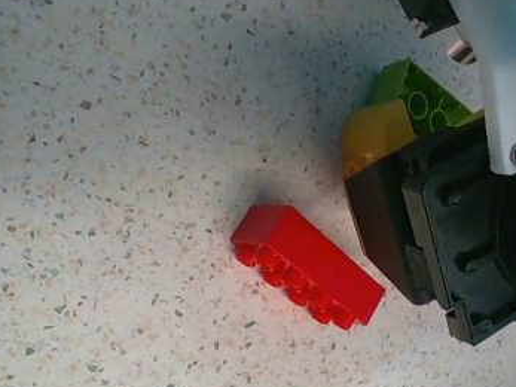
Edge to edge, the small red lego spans 1.1 inches.
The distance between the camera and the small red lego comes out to 8.9 inches.
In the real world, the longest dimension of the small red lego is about 2.7 inches.
